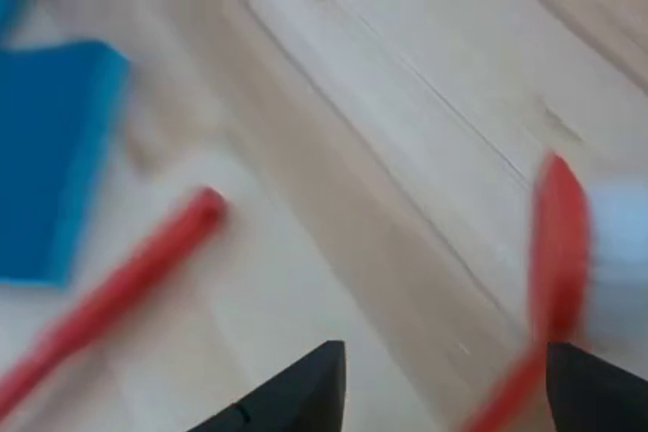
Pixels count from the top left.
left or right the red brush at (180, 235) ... Left
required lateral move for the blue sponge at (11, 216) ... Left
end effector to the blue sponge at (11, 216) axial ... 8.3 centimetres
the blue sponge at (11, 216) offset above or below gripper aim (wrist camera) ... 1.3 centimetres up
